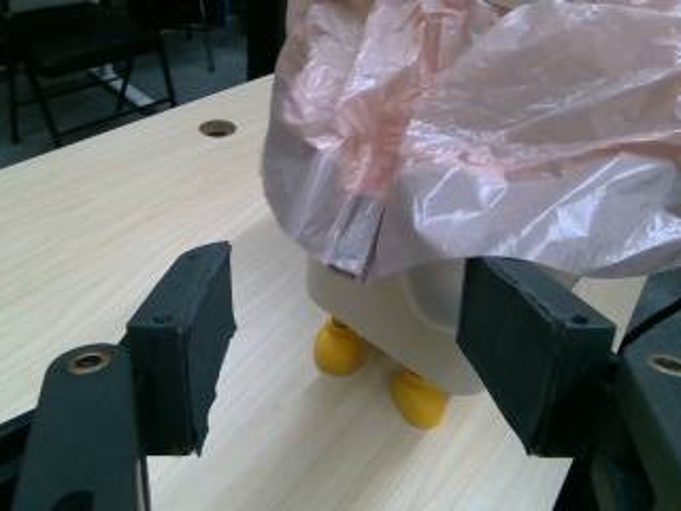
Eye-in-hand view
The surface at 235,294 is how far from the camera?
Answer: 40.3 centimetres
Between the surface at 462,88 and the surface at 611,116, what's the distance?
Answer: 4.8 centimetres
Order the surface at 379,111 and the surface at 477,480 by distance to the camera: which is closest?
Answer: the surface at 379,111
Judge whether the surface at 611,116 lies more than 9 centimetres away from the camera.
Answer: yes
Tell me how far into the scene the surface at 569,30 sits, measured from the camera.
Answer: 15.8 centimetres
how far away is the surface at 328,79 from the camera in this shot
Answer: 17.3 centimetres
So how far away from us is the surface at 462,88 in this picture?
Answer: 16.0 centimetres
